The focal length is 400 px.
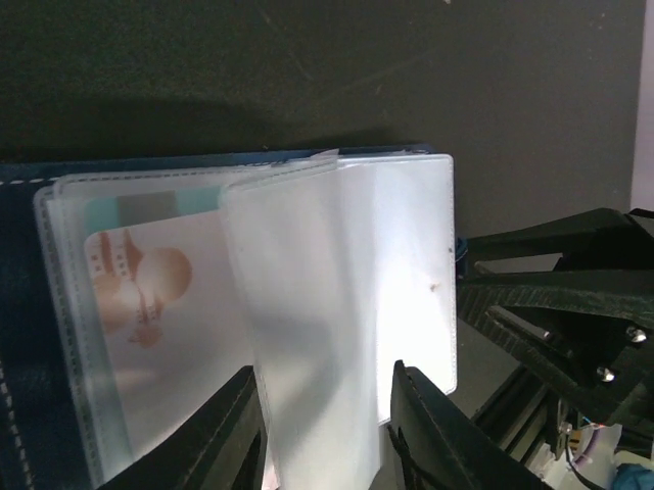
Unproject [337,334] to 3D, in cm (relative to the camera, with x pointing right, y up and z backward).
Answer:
(0.3, -2.6, -11.9)

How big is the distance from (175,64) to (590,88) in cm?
38.4

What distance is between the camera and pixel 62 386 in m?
0.08

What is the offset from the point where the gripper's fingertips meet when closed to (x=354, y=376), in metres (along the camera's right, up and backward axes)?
(0.008, -0.007, -0.030)

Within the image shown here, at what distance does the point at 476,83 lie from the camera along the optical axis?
0.20 m

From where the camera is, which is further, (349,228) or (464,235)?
(464,235)

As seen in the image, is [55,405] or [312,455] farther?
[312,455]

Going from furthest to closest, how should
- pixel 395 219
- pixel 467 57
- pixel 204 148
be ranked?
pixel 467 57 > pixel 395 219 > pixel 204 148

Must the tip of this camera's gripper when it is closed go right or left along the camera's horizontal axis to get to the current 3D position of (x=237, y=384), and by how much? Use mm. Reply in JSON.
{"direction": "left", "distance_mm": 18}

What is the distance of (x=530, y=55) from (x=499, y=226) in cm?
11.2

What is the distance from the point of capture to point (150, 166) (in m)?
0.09

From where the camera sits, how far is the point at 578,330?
0.17 metres

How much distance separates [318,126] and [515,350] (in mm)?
120

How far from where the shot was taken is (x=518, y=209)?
25.9 cm

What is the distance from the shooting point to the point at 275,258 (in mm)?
103

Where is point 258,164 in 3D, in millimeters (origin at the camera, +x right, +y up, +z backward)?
(-19, 23, -110)

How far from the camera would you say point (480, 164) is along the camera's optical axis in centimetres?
21.4

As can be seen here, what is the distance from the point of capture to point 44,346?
0.08m

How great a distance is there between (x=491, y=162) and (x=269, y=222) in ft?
0.55

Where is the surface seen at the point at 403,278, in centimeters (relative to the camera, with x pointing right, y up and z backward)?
(2.5, -1.0, -13.6)

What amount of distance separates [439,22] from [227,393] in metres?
0.17

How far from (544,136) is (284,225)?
251mm

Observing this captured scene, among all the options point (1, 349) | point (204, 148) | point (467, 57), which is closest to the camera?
point (1, 349)

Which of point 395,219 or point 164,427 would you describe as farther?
point 395,219

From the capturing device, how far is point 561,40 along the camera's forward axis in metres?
0.29

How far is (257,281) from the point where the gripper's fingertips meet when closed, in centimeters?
3.1

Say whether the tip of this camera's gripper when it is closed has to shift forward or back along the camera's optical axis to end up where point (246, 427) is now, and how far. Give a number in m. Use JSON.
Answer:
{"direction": "back", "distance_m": 0.022}
